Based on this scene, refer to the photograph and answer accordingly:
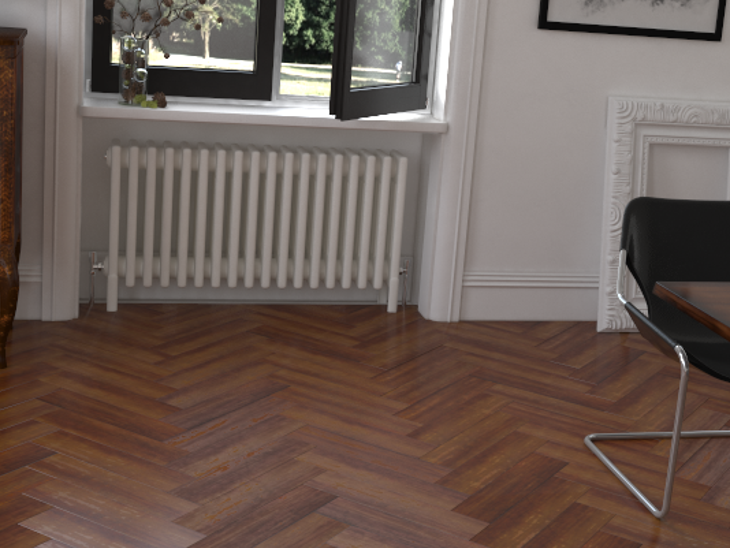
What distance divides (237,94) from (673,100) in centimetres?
197

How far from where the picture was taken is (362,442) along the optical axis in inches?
160

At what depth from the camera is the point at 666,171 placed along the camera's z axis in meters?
5.56

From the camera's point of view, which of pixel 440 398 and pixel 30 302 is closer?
pixel 440 398

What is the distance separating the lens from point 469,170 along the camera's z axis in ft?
17.5

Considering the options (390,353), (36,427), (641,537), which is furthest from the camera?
(390,353)

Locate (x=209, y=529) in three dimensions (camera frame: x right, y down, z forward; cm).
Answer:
(-43, 70, 340)

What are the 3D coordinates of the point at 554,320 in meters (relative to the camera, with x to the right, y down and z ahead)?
(0.88, 0.22, 5.63)

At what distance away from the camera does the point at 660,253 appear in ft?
13.1

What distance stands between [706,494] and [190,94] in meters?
2.76

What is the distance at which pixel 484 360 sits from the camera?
16.4 ft

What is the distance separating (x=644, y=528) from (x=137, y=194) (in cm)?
266

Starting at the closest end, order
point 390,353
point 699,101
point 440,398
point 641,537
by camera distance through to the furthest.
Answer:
1. point 641,537
2. point 440,398
3. point 390,353
4. point 699,101

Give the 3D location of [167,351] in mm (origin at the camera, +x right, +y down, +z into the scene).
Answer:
(-777, 305, 4834)

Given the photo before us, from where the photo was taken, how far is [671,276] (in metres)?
4.00

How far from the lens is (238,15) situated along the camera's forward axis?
17.2 feet

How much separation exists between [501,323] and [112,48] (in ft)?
6.89

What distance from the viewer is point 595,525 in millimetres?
3577

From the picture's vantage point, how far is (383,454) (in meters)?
3.99

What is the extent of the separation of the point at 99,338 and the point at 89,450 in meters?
1.13

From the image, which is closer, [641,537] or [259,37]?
[641,537]

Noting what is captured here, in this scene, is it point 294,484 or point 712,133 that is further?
point 712,133

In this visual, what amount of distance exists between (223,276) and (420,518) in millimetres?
2170
